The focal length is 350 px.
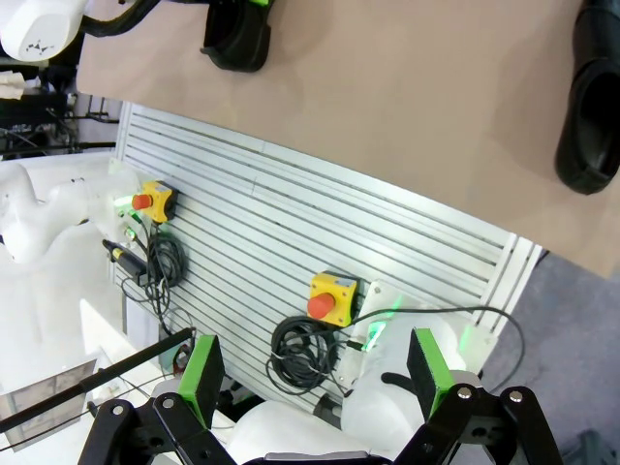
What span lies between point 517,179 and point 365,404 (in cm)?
31.5

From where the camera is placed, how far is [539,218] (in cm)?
35.1

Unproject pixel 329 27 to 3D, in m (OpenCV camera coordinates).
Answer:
(0.028, -0.288, 0.418)

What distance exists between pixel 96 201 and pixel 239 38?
580 mm

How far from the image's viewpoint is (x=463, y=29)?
34.0 centimetres

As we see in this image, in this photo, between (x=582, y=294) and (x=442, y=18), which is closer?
(x=442, y=18)

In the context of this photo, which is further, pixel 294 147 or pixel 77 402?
pixel 77 402

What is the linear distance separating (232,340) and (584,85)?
32.61 inches

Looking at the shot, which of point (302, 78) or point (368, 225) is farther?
point (368, 225)

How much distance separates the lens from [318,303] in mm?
570

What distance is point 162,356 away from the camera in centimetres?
89.2

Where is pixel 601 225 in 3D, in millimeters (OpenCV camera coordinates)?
(344, -17, 311)

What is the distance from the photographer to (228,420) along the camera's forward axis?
759 millimetres

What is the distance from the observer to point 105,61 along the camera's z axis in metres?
0.669

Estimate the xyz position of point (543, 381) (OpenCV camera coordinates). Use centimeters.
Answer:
(97.1, 58.4, 114.3)

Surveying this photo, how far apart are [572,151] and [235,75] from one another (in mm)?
472

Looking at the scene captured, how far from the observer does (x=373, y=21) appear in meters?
0.389

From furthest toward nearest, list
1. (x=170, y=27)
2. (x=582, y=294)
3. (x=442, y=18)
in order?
1. (x=582, y=294)
2. (x=170, y=27)
3. (x=442, y=18)

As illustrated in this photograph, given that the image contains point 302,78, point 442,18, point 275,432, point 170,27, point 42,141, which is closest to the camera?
point 275,432

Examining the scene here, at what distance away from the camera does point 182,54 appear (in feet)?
1.794

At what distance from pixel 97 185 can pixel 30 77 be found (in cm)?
131.5

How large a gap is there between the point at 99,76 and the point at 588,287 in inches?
66.50

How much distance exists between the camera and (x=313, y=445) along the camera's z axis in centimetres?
28.7
